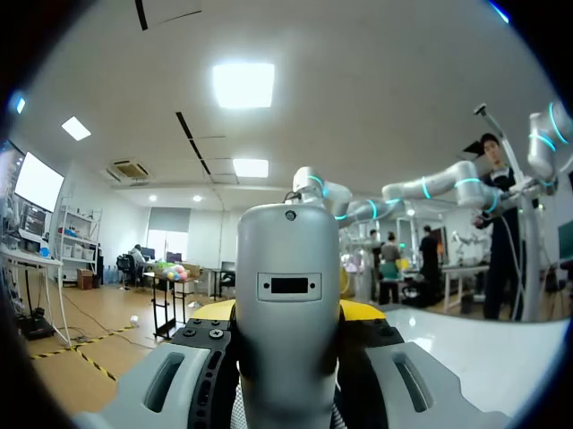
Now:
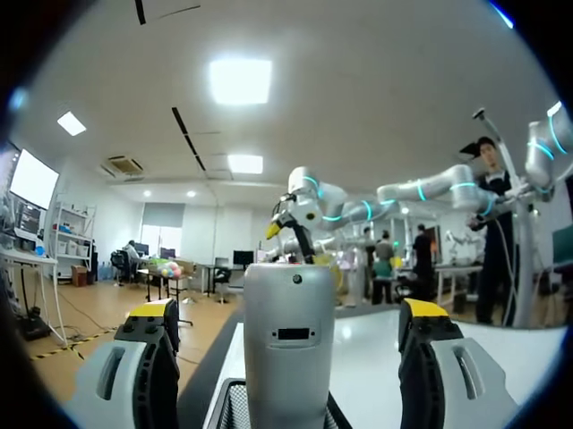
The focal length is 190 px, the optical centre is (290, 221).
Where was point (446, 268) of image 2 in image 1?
[453, 269]
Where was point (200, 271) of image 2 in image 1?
[207, 274]
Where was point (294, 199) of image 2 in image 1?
[299, 197]
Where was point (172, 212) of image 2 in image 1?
[178, 216]
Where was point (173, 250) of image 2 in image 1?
[179, 254]
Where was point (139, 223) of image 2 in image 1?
[145, 228]
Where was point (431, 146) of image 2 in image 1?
[435, 145]
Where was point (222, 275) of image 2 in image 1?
[228, 279]
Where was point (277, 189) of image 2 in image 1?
[283, 193]
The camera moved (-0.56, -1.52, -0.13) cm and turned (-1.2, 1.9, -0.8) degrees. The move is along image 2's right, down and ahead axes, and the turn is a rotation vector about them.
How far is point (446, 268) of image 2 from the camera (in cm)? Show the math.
In image 1: (453, 269)
Lens distortion: too large to triangulate
Depth ≈ 245.9 cm
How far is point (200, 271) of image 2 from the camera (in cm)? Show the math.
In image 1: (207, 274)
Lens distortion: too large to triangulate
Depth ≈ 435.1 cm
